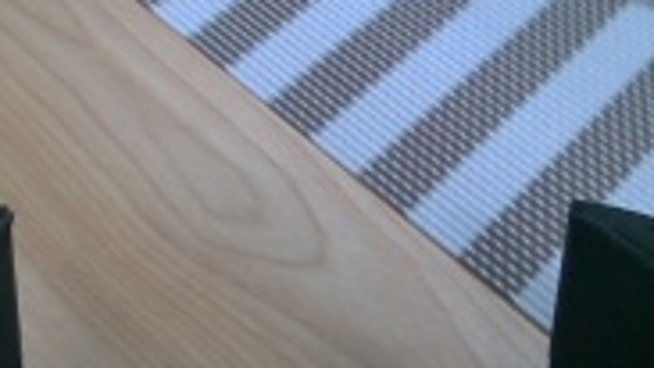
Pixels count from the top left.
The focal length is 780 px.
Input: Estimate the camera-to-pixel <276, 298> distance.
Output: 5.1 inches
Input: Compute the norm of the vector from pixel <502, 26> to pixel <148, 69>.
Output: 2.8 inches
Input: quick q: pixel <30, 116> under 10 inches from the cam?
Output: yes
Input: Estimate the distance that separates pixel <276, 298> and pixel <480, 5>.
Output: 3.0 inches
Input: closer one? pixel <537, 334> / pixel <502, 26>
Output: pixel <537, 334>
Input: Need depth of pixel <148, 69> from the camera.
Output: 5.9 inches
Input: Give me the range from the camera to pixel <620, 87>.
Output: 6.2 inches
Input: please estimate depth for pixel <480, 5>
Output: 6.5 inches
